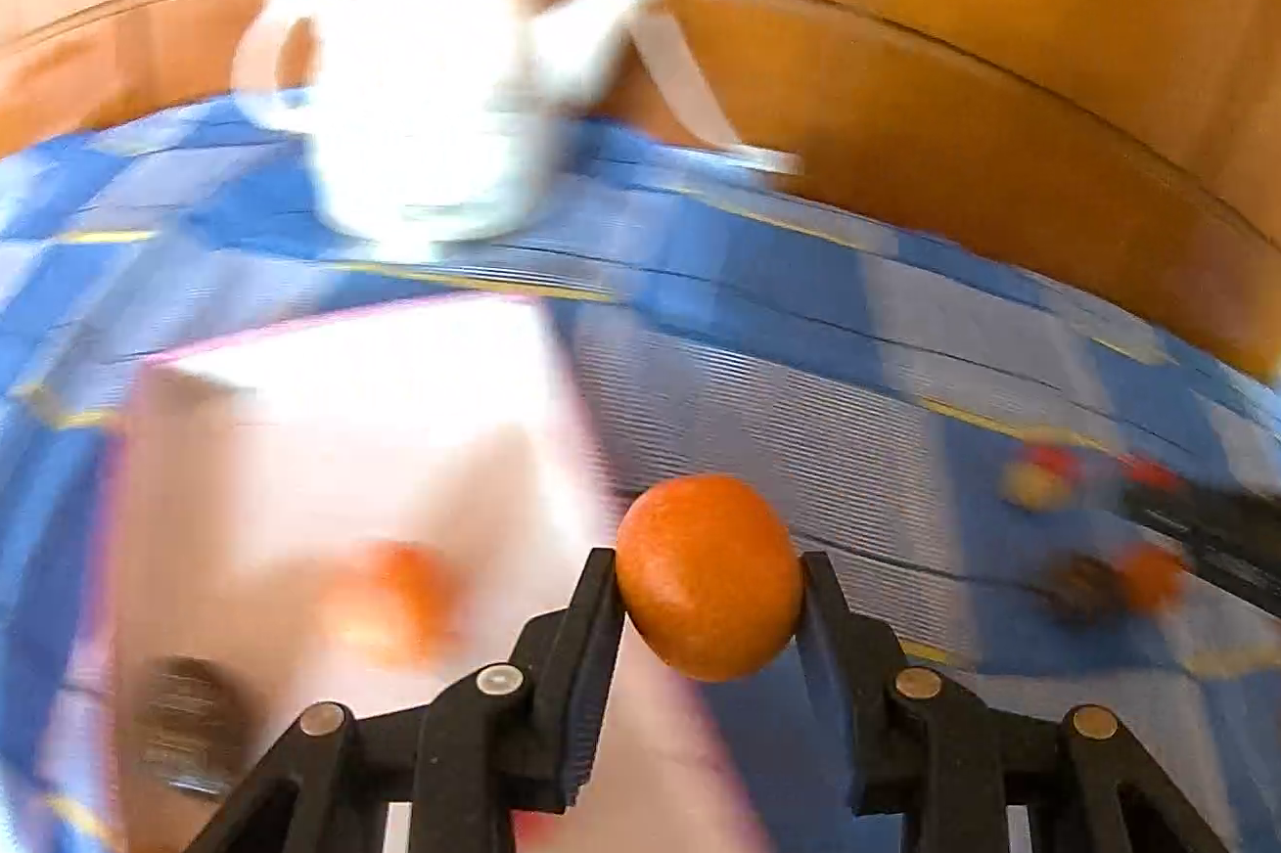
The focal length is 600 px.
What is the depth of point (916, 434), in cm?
30.8
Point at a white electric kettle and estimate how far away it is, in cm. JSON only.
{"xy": [441, 86], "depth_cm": 24.5}
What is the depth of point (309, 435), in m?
0.217
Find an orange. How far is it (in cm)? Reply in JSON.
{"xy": [708, 559], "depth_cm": 10.3}
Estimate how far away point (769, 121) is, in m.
0.444
